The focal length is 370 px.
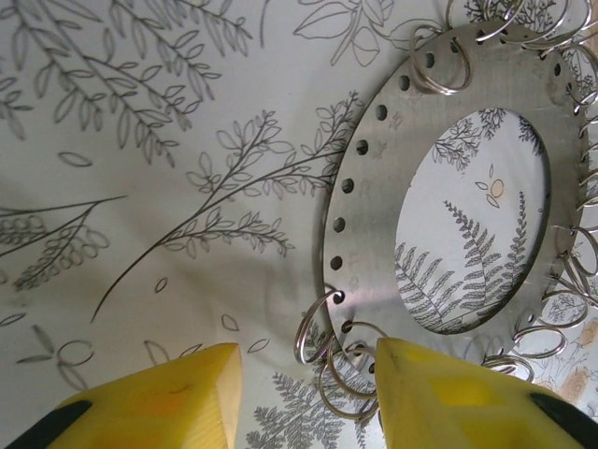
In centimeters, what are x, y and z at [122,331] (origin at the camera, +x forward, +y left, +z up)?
(8.7, 4.3, -2.6)

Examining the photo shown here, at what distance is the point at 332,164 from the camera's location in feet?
0.339

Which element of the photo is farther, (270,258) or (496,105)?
(496,105)

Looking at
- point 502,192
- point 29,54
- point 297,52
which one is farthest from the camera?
point 502,192

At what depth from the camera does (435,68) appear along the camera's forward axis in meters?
0.111

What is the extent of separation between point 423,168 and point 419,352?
2.44 inches

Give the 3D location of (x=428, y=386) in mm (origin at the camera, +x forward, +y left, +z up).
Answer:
(68, -24, -30)

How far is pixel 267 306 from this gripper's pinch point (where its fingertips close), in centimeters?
1.9

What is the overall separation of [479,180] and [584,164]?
6.9 cm

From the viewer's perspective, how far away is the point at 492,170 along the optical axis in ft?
0.447

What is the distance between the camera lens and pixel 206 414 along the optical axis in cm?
6.5

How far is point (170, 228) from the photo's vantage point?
0.284 ft

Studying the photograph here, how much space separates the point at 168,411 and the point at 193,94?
2.57 inches

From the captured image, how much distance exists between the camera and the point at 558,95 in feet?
0.472

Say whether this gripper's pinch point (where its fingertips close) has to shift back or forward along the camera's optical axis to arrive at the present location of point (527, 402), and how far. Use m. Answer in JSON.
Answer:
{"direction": "back", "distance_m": 0.033}

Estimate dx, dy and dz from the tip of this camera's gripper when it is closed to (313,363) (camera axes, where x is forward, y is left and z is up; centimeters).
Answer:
(2.3, -0.2, -1.0)

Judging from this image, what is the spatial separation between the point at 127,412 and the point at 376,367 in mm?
58

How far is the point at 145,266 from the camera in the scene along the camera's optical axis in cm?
8.6

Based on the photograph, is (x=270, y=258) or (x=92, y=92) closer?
(x=92, y=92)

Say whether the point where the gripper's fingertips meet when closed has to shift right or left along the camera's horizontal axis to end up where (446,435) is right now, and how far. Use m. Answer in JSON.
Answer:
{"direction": "right", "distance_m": 0.020}

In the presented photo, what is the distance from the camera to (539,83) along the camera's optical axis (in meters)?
0.137

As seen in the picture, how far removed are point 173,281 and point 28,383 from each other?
0.122 ft

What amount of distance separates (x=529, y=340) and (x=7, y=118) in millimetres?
215

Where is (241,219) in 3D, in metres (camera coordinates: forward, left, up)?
(0.094, 0.016, 0.001)

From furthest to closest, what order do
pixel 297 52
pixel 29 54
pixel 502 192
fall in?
1. pixel 502 192
2. pixel 297 52
3. pixel 29 54

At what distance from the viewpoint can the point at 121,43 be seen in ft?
0.241

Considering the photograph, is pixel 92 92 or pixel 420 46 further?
pixel 420 46
